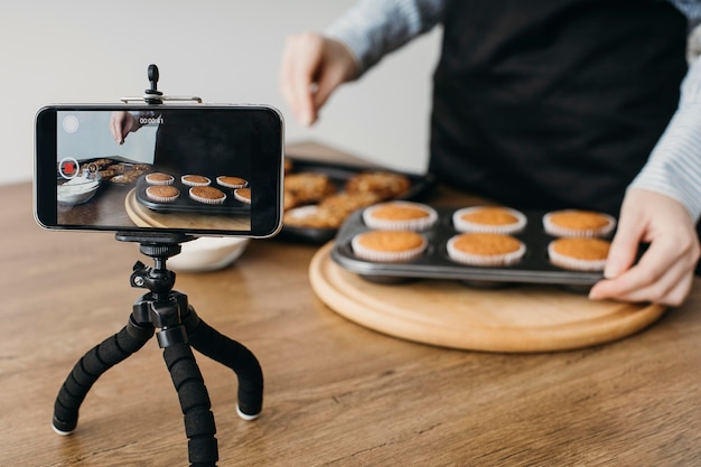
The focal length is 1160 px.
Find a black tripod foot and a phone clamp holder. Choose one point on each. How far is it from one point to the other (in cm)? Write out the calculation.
Black tripod foot: pixel (94, 372), depth ≈ 73.0 cm
Phone clamp holder: pixel (156, 93), depth ≈ 68.5 cm
Offset in the image plane ≈ 17.7 cm
Depth offset = 73.0 - 68.5 = 4.5 cm
Total distance = sqrt(offset in the image plane^2 + depth offset^2) = sqrt(17.7^2 + 4.5^2) = 18.3 cm
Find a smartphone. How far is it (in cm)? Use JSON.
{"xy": [159, 169], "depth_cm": 68.2}
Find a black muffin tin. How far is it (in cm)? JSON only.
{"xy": [459, 271], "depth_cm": 96.7}
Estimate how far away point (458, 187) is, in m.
1.37
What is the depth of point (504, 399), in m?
0.83
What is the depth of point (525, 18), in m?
1.21
